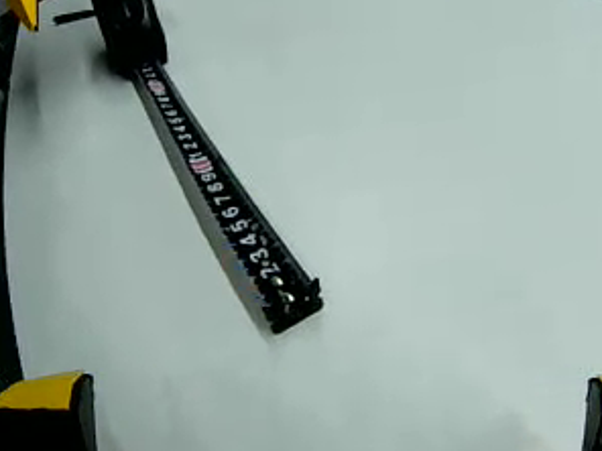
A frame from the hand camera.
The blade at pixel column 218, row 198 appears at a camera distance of 211 millimetres.
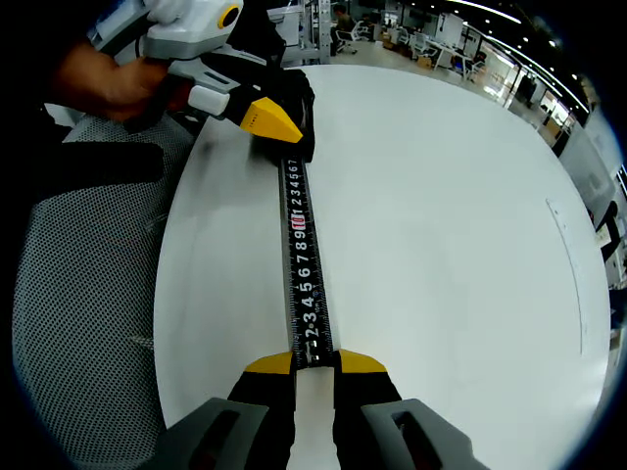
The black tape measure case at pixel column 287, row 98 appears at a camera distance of 156 millimetres.
